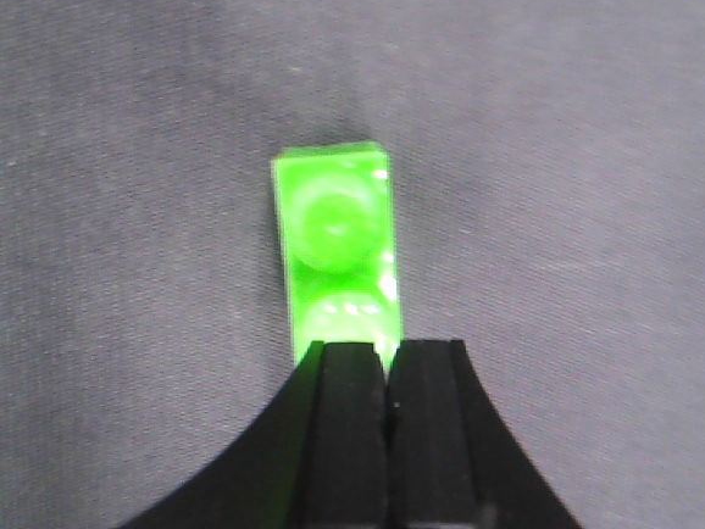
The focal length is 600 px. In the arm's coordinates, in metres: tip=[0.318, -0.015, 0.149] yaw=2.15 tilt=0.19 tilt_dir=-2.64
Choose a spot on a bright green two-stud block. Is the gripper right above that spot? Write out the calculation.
Bright green two-stud block: at (336, 238)
Where the gripper would land: (365, 252)
Gap right in the picture ≈ -0.009 m
Gap up in the picture ≈ 0.014 m
Picture right, in the arm's axes = (cos(yaw), sin(yaw)) = (cos(2.15), sin(2.15)) = (-0.547, 0.837)
Picture up, in the arm's axes = (-sin(yaw), cos(yaw)) = (-0.837, -0.547)
Move = gap right × picture right + gap up × picture up = -0.009 × (-0.547, 0.837) + 0.014 × (-0.837, -0.547) = (-0.007, -0.015) m
Goal = tip + move = (0.318, -0.015) + (-0.007, -0.015) = (0.311, -0.030) m
Distance to move = √((-0.007)² + (-0.015)²) = 0.017 m
Lined up (within 0.02 m)? 0.017 < 0.02, so yes
